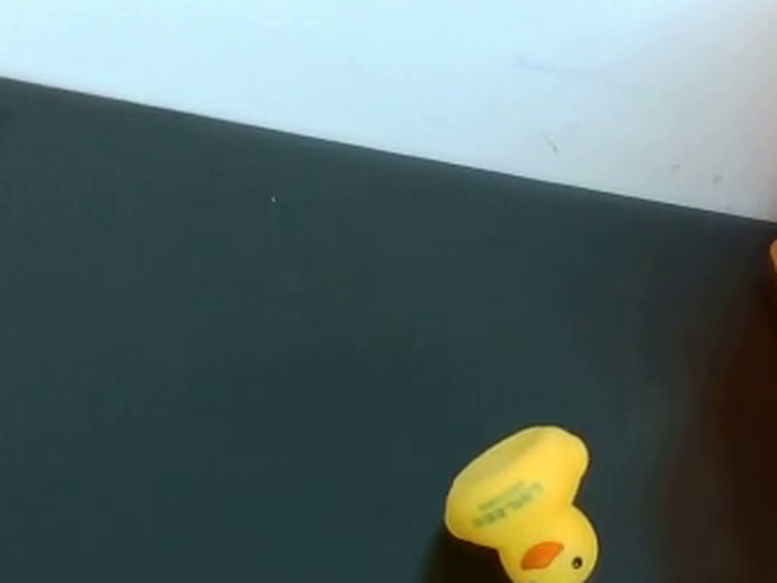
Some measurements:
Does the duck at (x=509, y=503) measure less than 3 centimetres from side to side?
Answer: nope
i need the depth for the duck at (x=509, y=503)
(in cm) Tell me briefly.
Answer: The distance from the camera to the duck at (x=509, y=503) is 42.2 centimetres.
